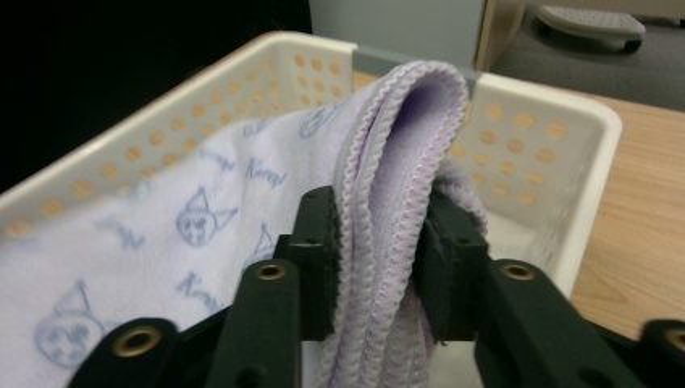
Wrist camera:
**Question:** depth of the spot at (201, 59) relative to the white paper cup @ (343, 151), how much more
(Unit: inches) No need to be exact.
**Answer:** not in view

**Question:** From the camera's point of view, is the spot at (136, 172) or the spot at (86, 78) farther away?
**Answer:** spot at (86, 78)

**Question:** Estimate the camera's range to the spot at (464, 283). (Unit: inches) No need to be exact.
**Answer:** 3

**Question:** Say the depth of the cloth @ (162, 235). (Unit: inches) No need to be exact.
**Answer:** 6

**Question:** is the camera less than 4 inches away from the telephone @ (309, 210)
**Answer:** not in this picture

